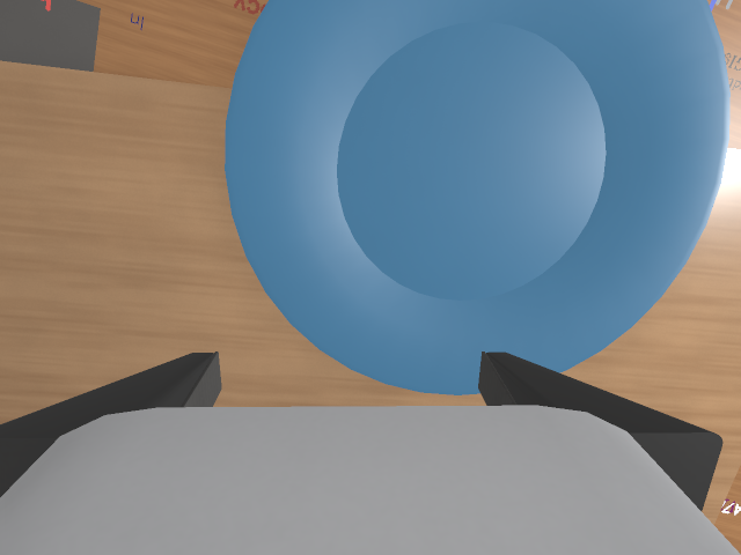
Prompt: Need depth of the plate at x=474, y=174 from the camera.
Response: approx. 213 millimeters

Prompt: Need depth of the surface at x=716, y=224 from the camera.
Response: approx. 231 millimeters

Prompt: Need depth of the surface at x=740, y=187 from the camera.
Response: approx. 226 millimeters

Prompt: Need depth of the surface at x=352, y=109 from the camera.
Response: approx. 202 millimeters

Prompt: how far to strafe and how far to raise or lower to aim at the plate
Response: right by 59 millimeters; up by 35 millimeters

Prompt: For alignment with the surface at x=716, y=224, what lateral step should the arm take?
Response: right by 189 millimeters

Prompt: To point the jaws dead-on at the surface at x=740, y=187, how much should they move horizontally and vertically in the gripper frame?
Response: right by 197 millimeters; up by 27 millimeters

